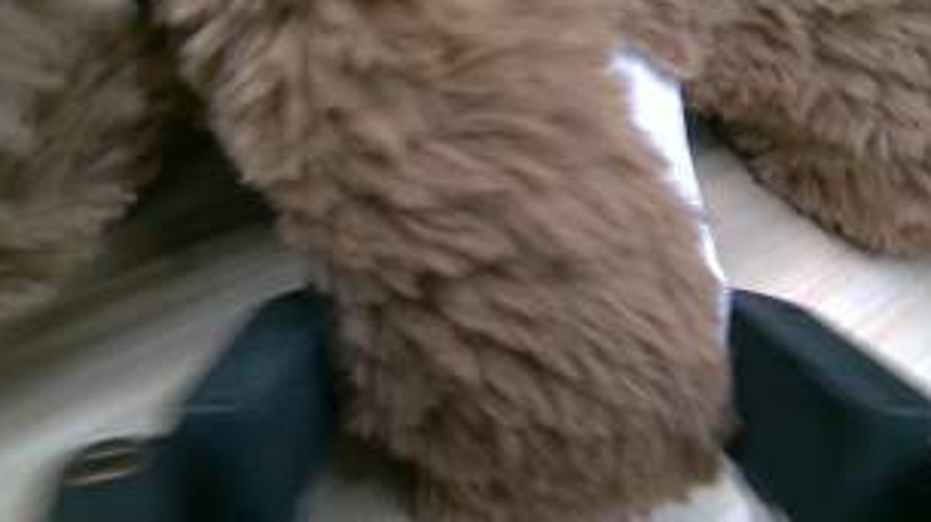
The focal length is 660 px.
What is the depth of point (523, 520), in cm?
9.0
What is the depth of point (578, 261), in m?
0.077
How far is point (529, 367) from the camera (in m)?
0.078
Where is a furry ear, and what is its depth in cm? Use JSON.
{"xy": [398, 59], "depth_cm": 7.4}
